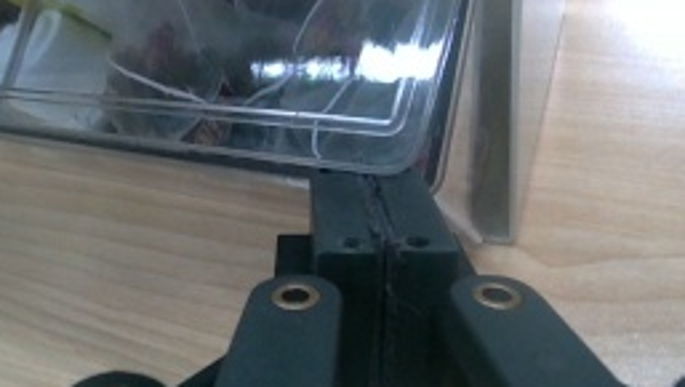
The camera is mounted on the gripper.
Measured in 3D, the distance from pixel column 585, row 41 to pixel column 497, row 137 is 0.106 meters.
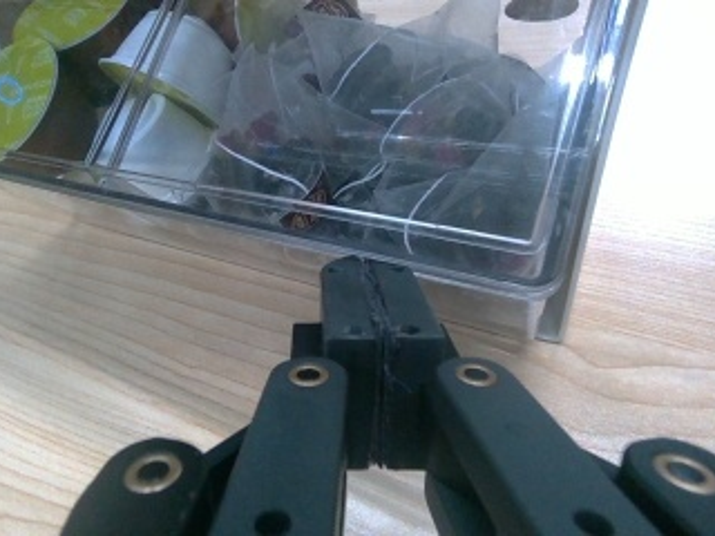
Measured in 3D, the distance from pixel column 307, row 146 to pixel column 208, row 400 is 0.100 meters.
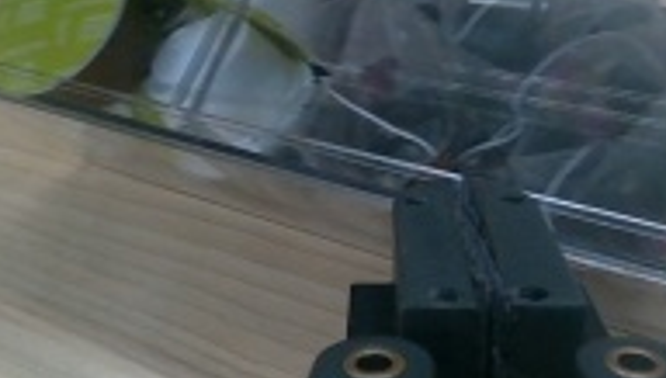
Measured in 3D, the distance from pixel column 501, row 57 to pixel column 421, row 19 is 0.027 meters.
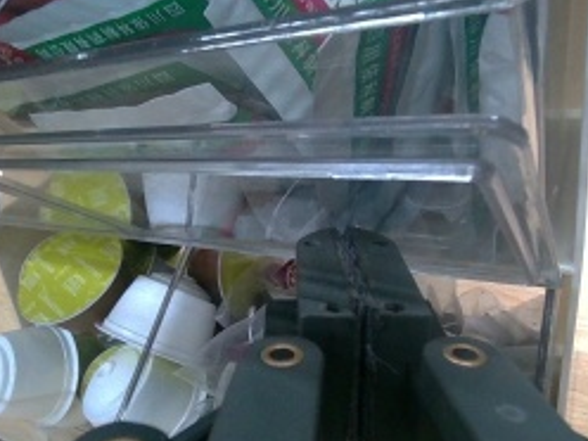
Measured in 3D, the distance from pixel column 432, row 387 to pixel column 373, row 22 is 0.048 meters.
